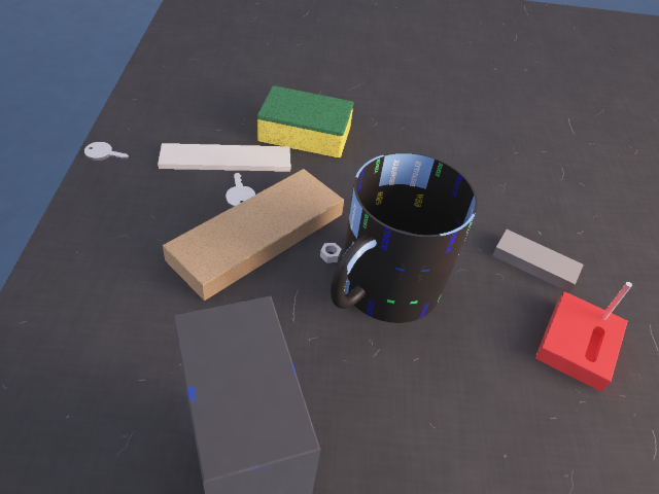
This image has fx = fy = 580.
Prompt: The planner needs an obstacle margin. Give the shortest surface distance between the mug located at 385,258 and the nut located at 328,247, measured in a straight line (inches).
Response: ~0.3 inches

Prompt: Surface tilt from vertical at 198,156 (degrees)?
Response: ~90°

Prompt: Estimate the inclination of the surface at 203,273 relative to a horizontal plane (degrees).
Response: ~0°

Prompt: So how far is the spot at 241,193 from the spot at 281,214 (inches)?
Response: ~2.4 inches

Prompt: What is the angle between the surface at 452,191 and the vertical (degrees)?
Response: ~0°

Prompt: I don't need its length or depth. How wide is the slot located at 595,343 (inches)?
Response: ~0.4 inches

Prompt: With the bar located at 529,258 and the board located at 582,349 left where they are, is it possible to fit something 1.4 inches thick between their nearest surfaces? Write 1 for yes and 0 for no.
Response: 0

